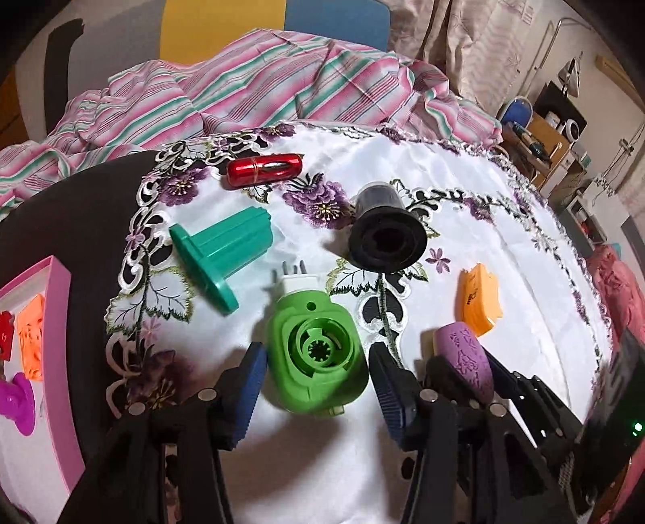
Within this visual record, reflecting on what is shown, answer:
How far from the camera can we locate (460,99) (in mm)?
419

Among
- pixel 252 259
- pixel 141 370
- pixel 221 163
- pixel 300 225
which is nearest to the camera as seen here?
pixel 141 370

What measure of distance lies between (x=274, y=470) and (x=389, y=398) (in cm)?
8.4

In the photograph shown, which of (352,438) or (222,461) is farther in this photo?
(352,438)

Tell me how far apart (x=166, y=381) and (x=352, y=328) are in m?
0.113

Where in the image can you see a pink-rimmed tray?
(60,322)

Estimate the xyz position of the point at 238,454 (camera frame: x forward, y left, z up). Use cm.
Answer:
(10.8, 4.4, -9.5)

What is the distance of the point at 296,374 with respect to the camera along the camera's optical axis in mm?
107

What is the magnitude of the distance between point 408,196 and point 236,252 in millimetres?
207

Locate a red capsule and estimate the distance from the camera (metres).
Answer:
(264, 169), 0.206 metres

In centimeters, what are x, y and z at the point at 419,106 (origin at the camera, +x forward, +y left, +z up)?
(38.3, -21.0, 36.1)

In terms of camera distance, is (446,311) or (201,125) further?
(201,125)

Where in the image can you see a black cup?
(387, 234)

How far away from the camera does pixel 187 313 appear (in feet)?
0.469

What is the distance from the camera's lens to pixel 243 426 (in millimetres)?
71

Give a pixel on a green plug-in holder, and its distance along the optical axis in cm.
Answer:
(317,355), 11.6 cm

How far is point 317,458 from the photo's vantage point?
4.50 inches

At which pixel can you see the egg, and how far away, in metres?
(463, 358), 0.139 metres

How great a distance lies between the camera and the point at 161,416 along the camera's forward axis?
62mm

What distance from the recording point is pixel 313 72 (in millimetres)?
371

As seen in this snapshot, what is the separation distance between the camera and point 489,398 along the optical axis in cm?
12.0

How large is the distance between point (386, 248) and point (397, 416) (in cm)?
13.1
